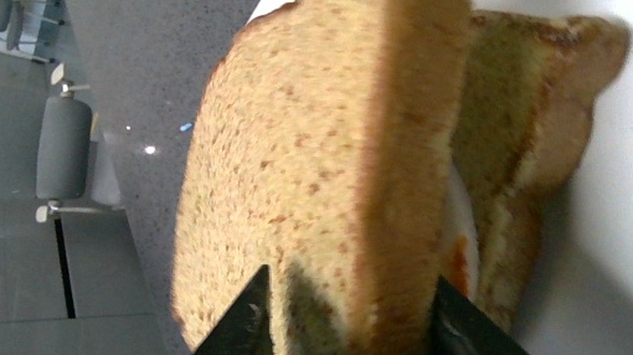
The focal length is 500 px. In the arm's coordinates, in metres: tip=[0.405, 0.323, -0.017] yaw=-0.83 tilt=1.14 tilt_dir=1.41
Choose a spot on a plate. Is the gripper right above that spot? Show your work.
Plate: pixel (629, 185)
Where the gripper would land: (332, 278)
Error right in the picture ≈ 0.041 m
Error up in the picture ≈ 0.020 m
Picture right, in the arm's axes = (cos(yaw), sin(yaw)) = (cos(-0.83), sin(-0.83)) = (0.675, -0.738)
Picture up, in the arm's axes = (-sin(yaw), cos(yaw)) = (0.738, 0.675)
Move = error right × picture right + error up × picture up = 0.041 × (0.675, -0.738) + 0.020 × (0.738, 0.675) = (0.042, -0.017) m
Goal = tip + move = (0.405, 0.323) + (0.042, -0.017) = (0.447, 0.306) m
Distance to move = √(0.042² + (-0.017)²) = 0.045 m
Lined up (within 0.02 m)? 0.045 ≥ 0.02, so no
